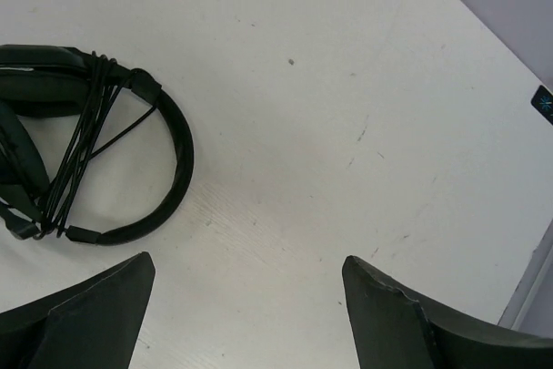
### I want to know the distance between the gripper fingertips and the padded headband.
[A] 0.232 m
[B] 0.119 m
A

